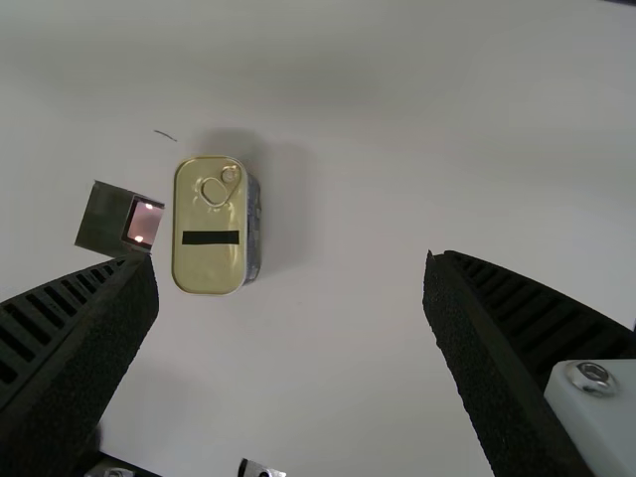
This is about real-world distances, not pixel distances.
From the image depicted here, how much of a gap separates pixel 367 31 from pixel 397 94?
61 millimetres

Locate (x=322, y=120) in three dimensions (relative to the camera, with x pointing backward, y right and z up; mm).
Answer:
(-326, 3, 98)

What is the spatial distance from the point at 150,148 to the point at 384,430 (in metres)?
0.308

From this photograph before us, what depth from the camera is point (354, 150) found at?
1.056ft

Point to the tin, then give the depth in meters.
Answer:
(211, 239), 0.281 meters

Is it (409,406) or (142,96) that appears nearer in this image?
(409,406)

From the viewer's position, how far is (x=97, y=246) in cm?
34.3

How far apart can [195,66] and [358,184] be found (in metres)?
0.178

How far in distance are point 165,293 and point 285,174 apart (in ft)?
0.476

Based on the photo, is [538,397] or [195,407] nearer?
[538,397]

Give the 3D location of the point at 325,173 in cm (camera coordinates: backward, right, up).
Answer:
(-32.4, 0.5, 5.3)

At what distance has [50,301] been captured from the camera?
0.086m

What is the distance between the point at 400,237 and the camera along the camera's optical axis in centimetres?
31.4

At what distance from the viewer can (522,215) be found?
0.305 metres

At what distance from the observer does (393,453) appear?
1.006ft

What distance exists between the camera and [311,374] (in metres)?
0.317

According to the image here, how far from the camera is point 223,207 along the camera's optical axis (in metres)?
0.282

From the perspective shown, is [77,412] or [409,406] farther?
[409,406]
